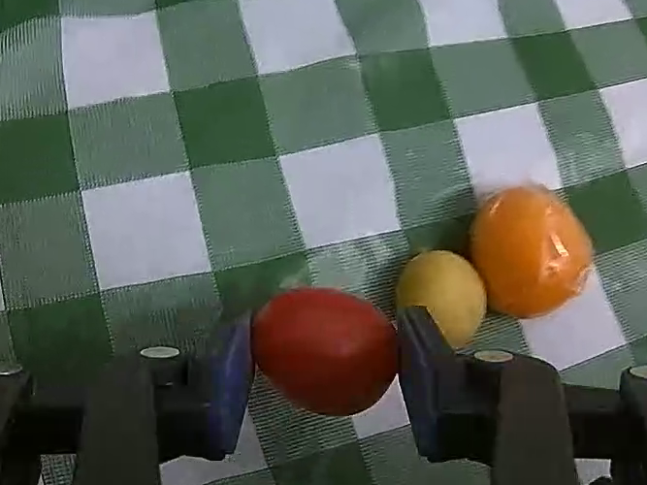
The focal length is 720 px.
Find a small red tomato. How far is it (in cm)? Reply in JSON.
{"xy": [330, 351], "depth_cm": 13.9}
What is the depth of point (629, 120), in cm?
25.2
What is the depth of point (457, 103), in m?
0.242
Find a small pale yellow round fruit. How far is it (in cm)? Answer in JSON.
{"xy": [437, 281], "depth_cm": 20.0}
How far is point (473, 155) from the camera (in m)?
0.236
